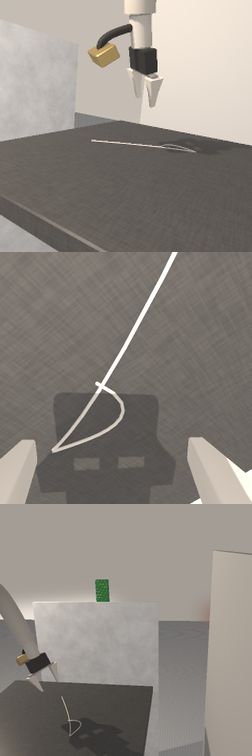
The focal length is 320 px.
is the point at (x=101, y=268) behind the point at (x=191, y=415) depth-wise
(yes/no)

no

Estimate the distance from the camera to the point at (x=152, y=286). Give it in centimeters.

21.1cm

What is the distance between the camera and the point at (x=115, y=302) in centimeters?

21.1cm

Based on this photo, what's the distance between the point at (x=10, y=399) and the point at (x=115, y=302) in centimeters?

11.0cm

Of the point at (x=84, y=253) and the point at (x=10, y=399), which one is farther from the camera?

the point at (x=10, y=399)

